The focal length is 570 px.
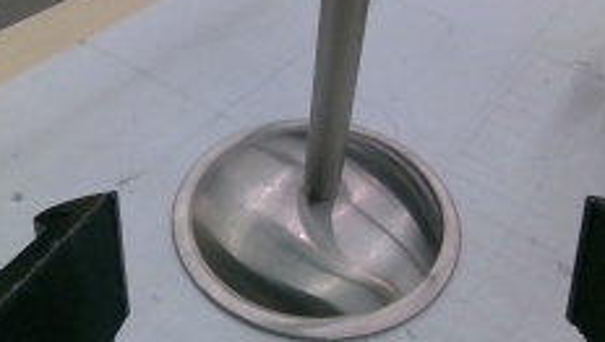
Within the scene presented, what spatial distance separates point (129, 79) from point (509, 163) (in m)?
0.244

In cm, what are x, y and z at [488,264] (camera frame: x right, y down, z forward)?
(9.3, 4.7, 28.2)

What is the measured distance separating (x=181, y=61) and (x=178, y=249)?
0.164 m

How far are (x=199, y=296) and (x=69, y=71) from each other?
0.653ft

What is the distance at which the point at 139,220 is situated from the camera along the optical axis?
28.5 cm

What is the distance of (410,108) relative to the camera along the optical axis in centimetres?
37.0

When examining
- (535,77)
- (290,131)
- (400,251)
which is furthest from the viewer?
(535,77)

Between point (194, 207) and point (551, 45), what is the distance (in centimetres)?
31.0

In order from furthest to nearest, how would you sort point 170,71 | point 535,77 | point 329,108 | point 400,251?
point 535,77 → point 170,71 → point 400,251 → point 329,108

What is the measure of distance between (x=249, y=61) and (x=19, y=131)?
154 millimetres

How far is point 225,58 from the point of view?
39.5 centimetres

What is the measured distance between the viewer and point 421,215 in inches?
11.73

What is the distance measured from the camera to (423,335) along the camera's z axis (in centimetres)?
25.0

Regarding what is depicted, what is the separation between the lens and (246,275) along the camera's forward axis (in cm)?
26.3

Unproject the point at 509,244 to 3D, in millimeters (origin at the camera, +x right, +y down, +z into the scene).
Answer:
(107, 38, 292)

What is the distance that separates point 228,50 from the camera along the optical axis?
15.85 inches

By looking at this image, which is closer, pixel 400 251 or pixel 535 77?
pixel 400 251

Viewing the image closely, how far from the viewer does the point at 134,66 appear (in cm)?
38.1

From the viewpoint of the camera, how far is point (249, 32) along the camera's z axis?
42.2 cm

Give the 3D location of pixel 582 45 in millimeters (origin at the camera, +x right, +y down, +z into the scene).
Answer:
(216, -96, 443)

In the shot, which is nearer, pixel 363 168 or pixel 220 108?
pixel 363 168

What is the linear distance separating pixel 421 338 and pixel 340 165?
0.087 meters

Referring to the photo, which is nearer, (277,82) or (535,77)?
(277,82)
